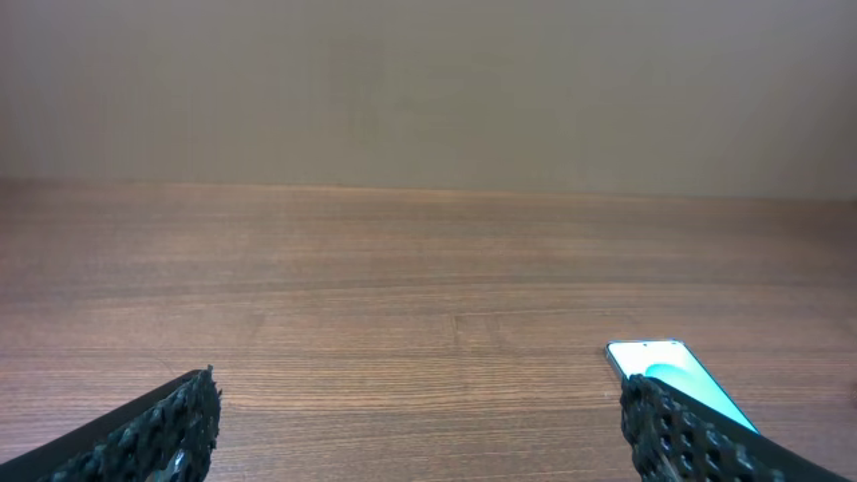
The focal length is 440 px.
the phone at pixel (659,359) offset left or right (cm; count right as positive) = +18.4
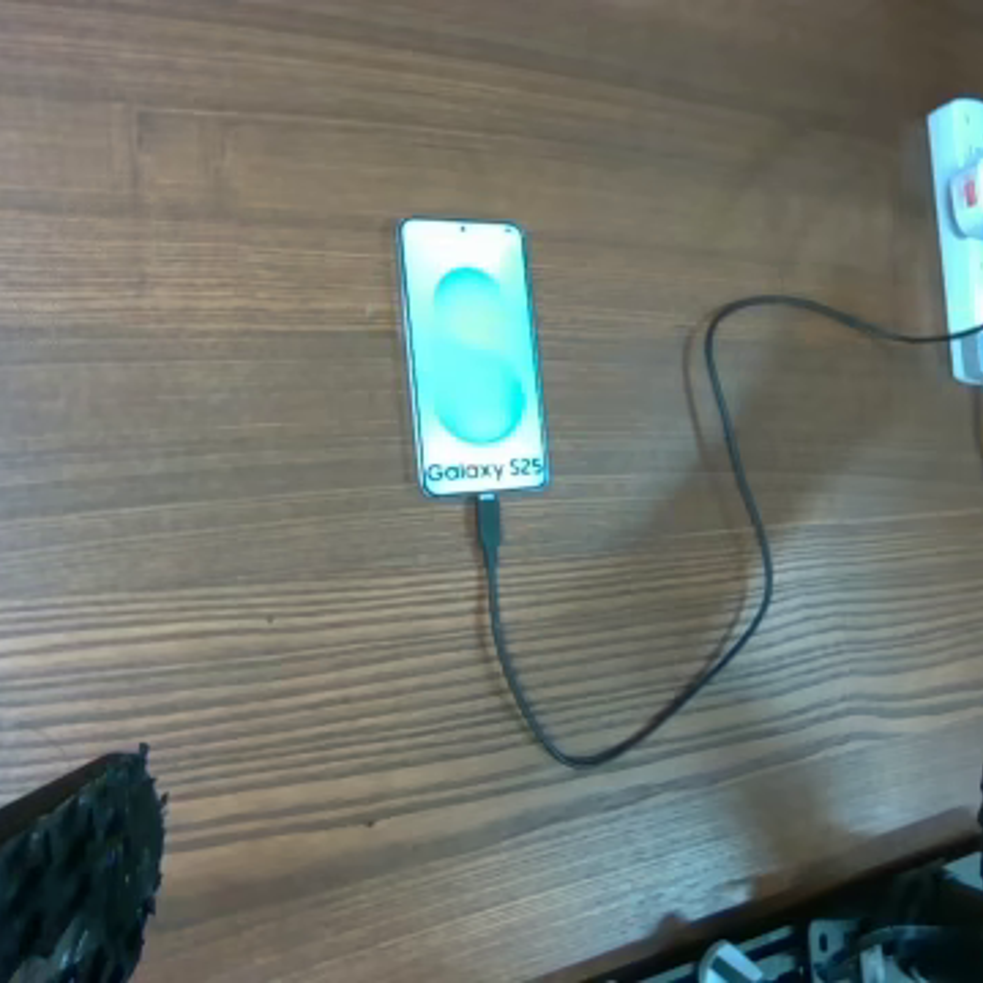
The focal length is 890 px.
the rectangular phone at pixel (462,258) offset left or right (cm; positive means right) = -6.7
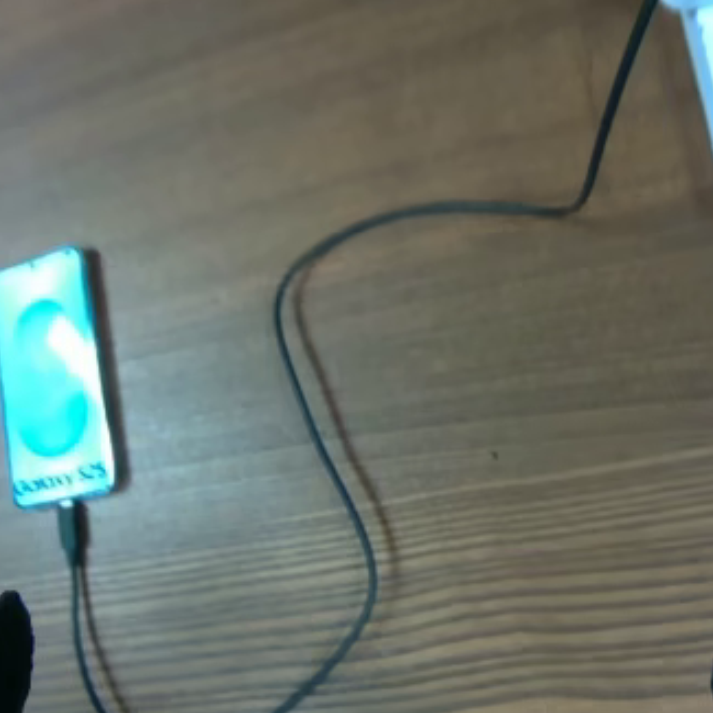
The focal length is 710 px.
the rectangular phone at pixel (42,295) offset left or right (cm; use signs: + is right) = -19.8
